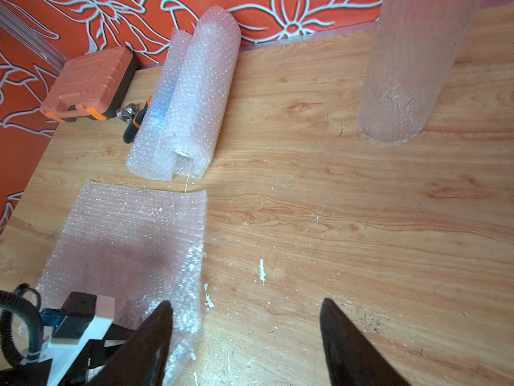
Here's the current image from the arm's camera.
Prompt: If you want to line up with the bubble wrap sheet at <175, 149>, is it a left or a right move? Format: JSON
Response: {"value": "left"}

Prompt: Is the bubble wrap sheet at <175, 149> still farther away than 7 in along the line the tool tip is pointing? Format: JSON
Response: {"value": true}

